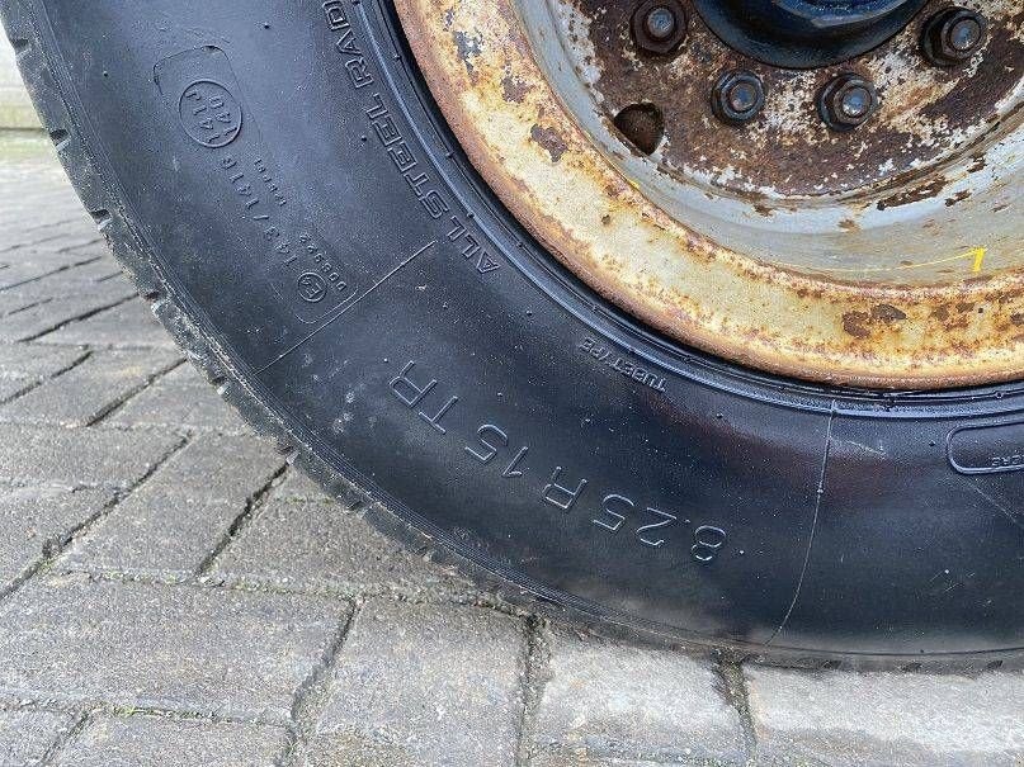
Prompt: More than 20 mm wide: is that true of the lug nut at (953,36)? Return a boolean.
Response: true

